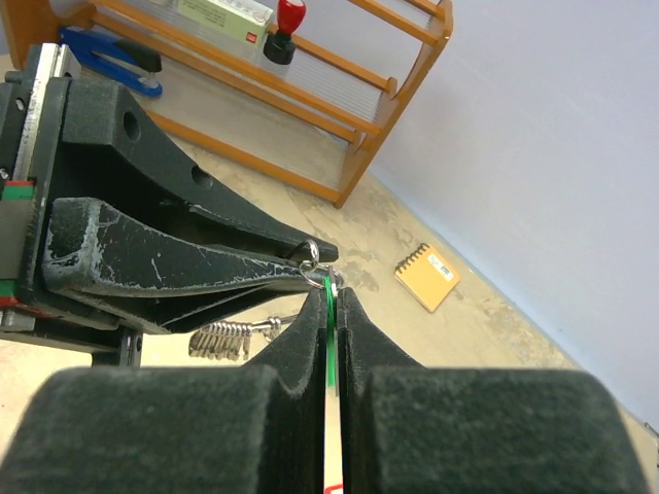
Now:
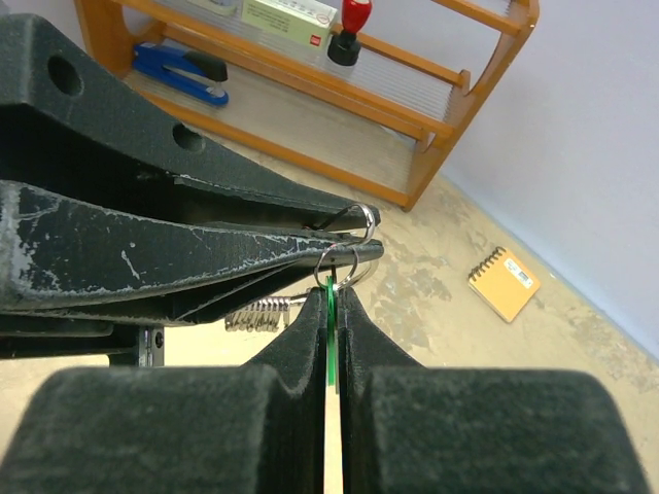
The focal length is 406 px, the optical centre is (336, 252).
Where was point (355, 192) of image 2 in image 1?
[289, 189]
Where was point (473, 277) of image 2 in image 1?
[399, 270]
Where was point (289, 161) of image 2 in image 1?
[224, 154]
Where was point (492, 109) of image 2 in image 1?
[417, 116]
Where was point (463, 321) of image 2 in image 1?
[390, 310]
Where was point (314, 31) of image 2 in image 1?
[250, 28]
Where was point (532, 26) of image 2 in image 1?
[447, 38]
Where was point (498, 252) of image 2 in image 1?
[423, 248]
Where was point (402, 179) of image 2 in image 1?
[334, 178]
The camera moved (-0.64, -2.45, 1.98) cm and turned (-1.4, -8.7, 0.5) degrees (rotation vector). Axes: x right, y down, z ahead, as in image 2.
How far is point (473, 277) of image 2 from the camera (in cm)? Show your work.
Match in image 1: (399, 270)
Lens distortion: small
Without the rotation = (399, 270) rotated by (1.4, 8.7, -0.5) degrees = (464, 260)
Shift in y = 260 - 277 = -17 px
Pixels from centre = 260 - 252 = 8 px
Depth = (focal length * move down - pixels from centre * move ahead) / shift = (406 * (-2.45) - 8 * 1.98) / (-17) = (-994.7 - 15.84) / (-17) = -1010.54 / (-17) = 59.4 cm
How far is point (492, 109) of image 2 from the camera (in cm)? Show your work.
Match in image 1: (417, 116)
Lens distortion: small
Without the rotation = (417, 116) rotated by (1.4, 8.7, -0.5) degrees = (483, 98)
Shift in y = 98 - 109 = -11 px
Pixels from centre = 98 - 252 = -154 px
Depth = (focal length * move down - pixels from centre * move ahead) / shift = (406 * (-2.45) - (-154) * 1.98) / (-11) = (-994.7 - (-304.92)) / (-11) = -689.78 / (-11) = 62.7 cm
